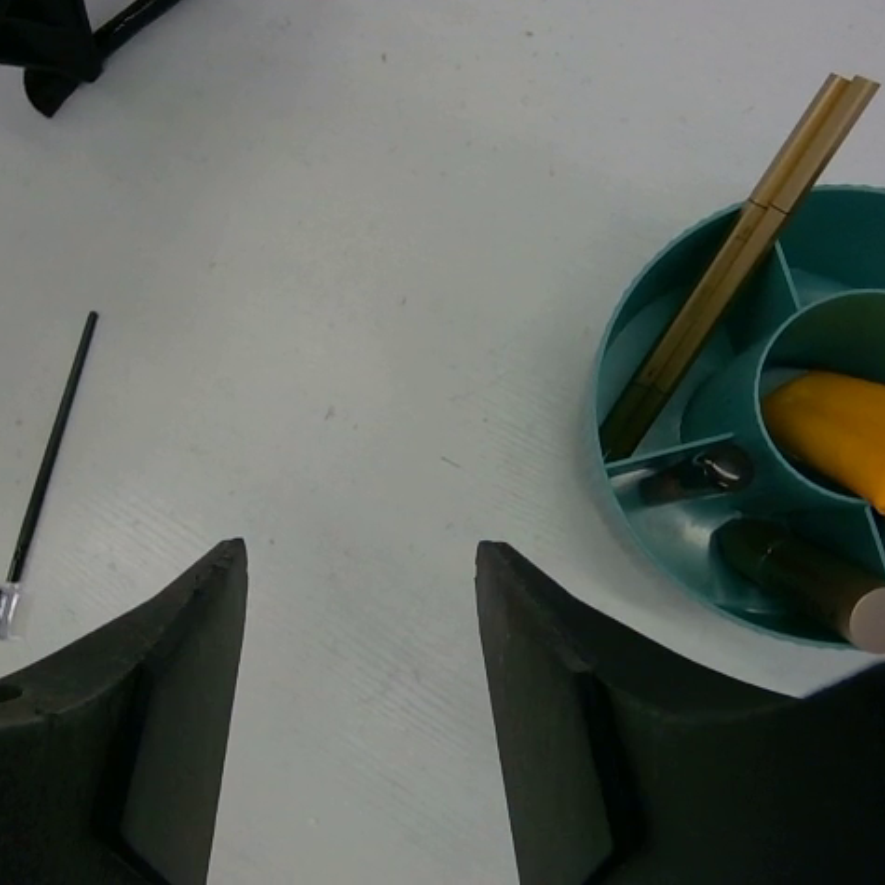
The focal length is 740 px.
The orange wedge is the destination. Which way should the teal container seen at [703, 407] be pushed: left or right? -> right
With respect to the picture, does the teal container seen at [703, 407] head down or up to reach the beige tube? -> down
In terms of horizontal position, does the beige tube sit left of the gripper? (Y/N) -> N.
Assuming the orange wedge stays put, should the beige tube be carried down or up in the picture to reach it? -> up
